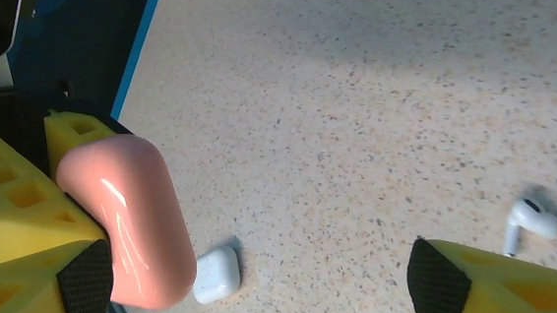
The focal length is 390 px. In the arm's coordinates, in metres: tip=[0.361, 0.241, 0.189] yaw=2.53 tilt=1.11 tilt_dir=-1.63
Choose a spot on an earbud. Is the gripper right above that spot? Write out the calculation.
Earbud: at (528, 215)
Going straight down, the gripper lands at: (503, 269)
Gap right in the picture: about 0.022 m
Gap up in the picture: about 0.025 m
Picture right, in the arm's axes = (cos(yaw), sin(yaw)) = (cos(2.53), sin(2.53)) = (-0.819, 0.574)
Picture up, in the arm's axes = (-sin(yaw), cos(yaw)) = (-0.574, -0.819)
Move = gap right * picture right + gap up * picture up = 0.022 * (-0.819, 0.574) + 0.025 * (-0.574, -0.819) = (-0.032, -0.008) m
New position = tip + move = (0.361, 0.241) + (-0.032, -0.008) = (0.329, 0.233) m
Length of the move = sqrt((-0.032)^2 + (-0.008)^2) = 0.033 m
Lined up (within 0.02 m)? 0.033 >= 0.02, so no
